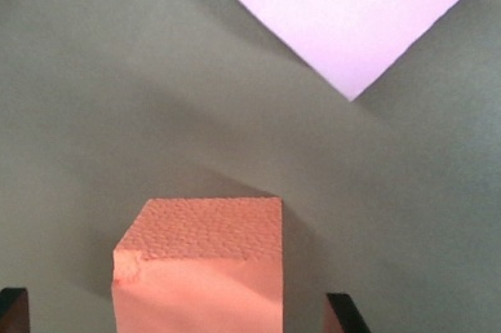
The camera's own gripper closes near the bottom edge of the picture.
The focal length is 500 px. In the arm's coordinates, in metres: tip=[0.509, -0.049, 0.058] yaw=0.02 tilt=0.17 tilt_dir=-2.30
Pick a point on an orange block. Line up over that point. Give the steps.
Orange block: pixel (203, 303)
Spot straight below the gripper: (179, 307)
Error right in the image ~ 0.008 m
Error up in the image ~ 0.002 m
Image right, in the arm's axes = (cos(yaw), sin(yaw)) = (cos(0.02), sin(0.02)) = (1.000, 0.020)
Image up, in the arm's axes = (-sin(yaw), cos(yaw)) = (-0.020, 1.000)
Move = error right * image right + error up * image up = 0.008 * (1.000, 0.020) + 0.002 * (-0.020, 1.000) = (0.008, 0.002) m
Goal = tip + move = (0.509, -0.049) + (0.008, 0.002) = (0.517, -0.047) m
Distance to move = sqrt(0.008**2 + 0.002**2) = 0.008 m
Lined up to begin with (within 0.02 m)? 0.008 < 0.02, so yes
